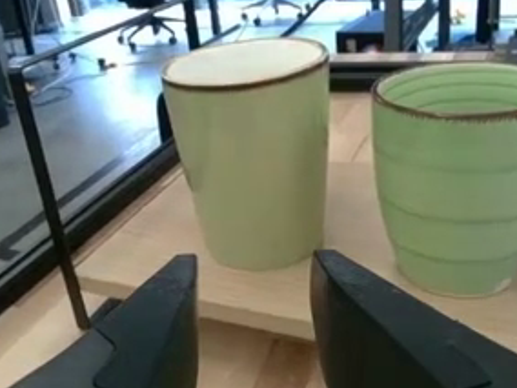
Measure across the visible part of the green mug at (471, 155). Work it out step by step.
Actual span ≈ 12.0 cm
Edge pixels: (471, 64), (471, 296)
Apparent span = 296 - 64 = 232 px
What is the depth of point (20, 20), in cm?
427.9
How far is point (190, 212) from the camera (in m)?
0.429
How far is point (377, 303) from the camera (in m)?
0.082
